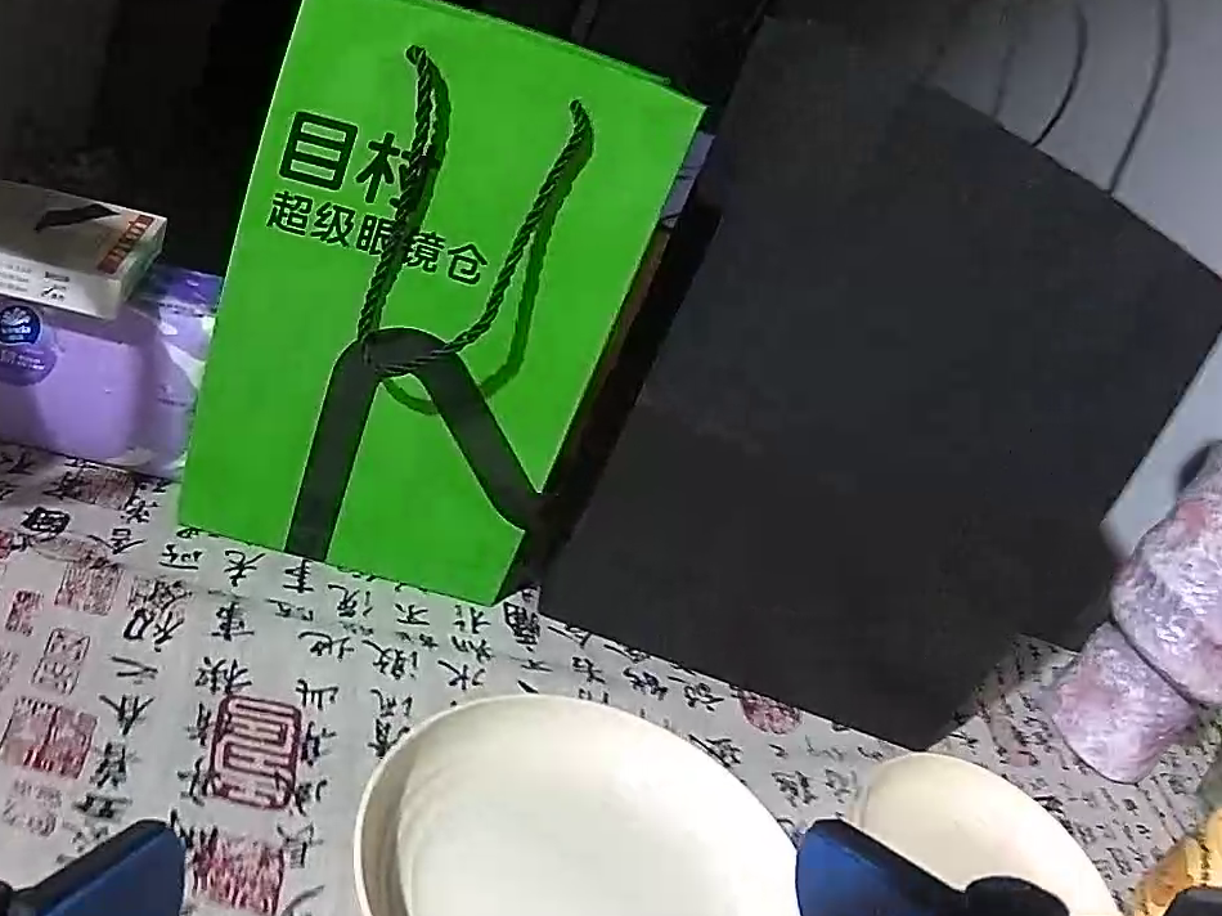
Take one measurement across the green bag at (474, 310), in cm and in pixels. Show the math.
True span ≈ 17.2 cm
Edge pixels: (236, 241), (603, 348)
Apparent span = √((603 - 236)² + (348 - 241)²) = 382 px
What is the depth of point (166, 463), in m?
0.488
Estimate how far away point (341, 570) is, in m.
0.493
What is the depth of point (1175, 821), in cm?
59.5
